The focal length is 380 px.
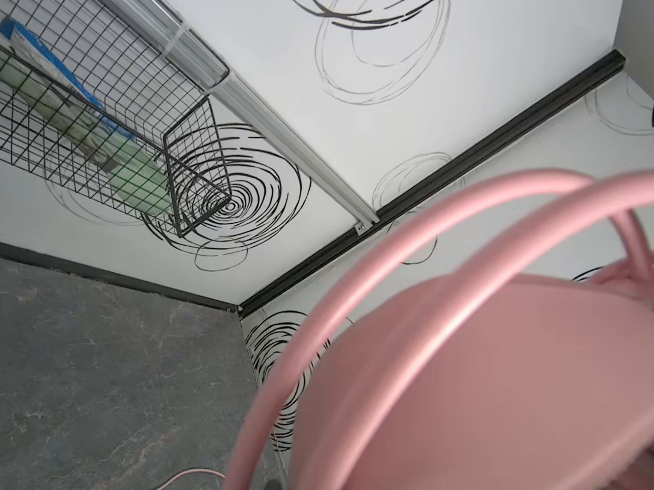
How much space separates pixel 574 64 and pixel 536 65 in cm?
9.4

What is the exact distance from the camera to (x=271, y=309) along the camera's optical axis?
1.009 metres

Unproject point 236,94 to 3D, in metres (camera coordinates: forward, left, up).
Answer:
(0.503, 0.120, 0.181)

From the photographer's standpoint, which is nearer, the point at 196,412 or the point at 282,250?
the point at 196,412

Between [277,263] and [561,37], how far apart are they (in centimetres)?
66.9

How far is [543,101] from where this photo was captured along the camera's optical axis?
0.808 meters

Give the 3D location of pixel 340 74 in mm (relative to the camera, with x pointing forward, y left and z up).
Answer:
(579, -17, 229)

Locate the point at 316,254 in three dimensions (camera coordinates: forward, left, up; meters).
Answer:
(0.958, 0.030, -0.026)

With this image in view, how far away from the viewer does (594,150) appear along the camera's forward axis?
76.7 centimetres

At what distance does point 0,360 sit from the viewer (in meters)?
0.461

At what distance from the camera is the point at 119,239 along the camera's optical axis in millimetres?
670

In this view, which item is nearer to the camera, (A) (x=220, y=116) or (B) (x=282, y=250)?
(A) (x=220, y=116)

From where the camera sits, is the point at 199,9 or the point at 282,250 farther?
the point at 282,250

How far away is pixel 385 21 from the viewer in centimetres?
54.2

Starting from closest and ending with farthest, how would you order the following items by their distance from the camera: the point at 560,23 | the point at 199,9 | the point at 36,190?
the point at 199,9
the point at 36,190
the point at 560,23

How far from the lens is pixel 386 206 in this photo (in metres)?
0.905

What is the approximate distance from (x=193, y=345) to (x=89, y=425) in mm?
275

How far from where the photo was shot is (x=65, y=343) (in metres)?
0.547

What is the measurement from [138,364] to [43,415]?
0.180 metres

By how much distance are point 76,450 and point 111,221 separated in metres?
0.340

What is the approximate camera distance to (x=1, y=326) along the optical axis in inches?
19.03

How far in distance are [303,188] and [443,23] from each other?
33.4cm

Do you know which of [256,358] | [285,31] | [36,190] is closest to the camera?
[285,31]
